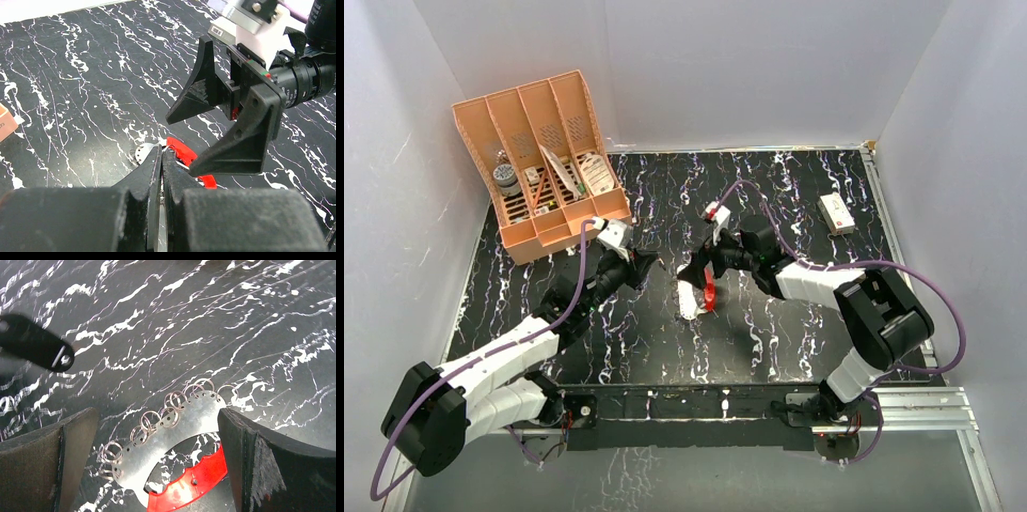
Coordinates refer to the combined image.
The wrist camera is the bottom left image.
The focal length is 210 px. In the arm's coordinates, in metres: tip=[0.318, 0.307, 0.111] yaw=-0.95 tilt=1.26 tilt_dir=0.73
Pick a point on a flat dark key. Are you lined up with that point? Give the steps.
Flat dark key: at (47, 349)
Spot straight below the gripper: (184, 430)
Offset right in the picture ~ -0.051 m
Offset up in the picture ~ 0.028 m
Picture right, in the arm's axes = (cos(yaw), sin(yaw)) = (cos(-0.95), sin(-0.95)) = (0.582, -0.813)
Picture up, in the arm's axes = (-sin(yaw), cos(yaw)) = (0.813, 0.582)
Move = offset right * picture right + offset up * picture up = -0.051 * (0.582, -0.813) + 0.028 * (0.813, 0.582) = (-0.007, 0.058) m
Target = tip + move = (0.318, 0.307) + (-0.007, 0.058) = (0.311, 0.365) m
Distance to move = sqrt((-0.007)**2 + 0.058**2) = 0.058 m
Lined up (within 0.02 m)? 0.058 >= 0.02, so no
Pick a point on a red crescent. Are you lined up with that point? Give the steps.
Red crescent: at (194, 481)
Spot straight below the gripper: (184, 430)
Offset right in the picture ~ 0.009 m
Offset up in the picture ~ -0.052 m
Picture right, in the arm's axes = (cos(yaw), sin(yaw)) = (cos(-0.95), sin(-0.95)) = (0.582, -0.813)
Picture up, in the arm's axes = (-sin(yaw), cos(yaw)) = (0.813, 0.582)
Move = offset right * picture right + offset up * picture up = 0.009 * (0.582, -0.813) + (-0.052) * (0.813, 0.582) = (-0.037, -0.038) m
Target = tip + move = (0.318, 0.307) + (-0.037, -0.038) = (0.281, 0.269) m
Distance to move = sqrt((-0.037)**2 + (-0.038)**2) = 0.053 m
Lined up (within 0.02 m)? 0.053 >= 0.02, so no
